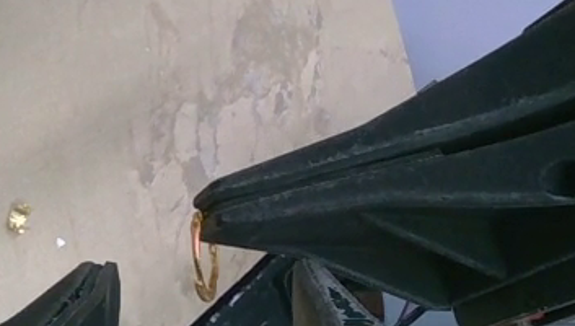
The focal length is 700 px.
> So how far away from us is the surface at [131, 82] in this picture?
0.440 m
> Which object has the greater depth, the surface at [507, 188] or the surface at [132, 305]?
The surface at [132, 305]
> how far is it the surface at [51, 15] to the surface at [132, 305]
0.178 m
> how far away is the surface at [507, 188] from the surface at [119, 232]
0.308 m
> Judge whether the surface at [395, 225] lies more than 0.08 m away from the camera. True or false?
True
> Where along the depth axis is the surface at [51, 15], counting from the camera?
0.393 m
> how far away is the surface at [119, 232] from the camera in this shot
0.419 m
> Does the gap between the lens and the surface at [510, 219] exceed 0.3 m? True or false?
False
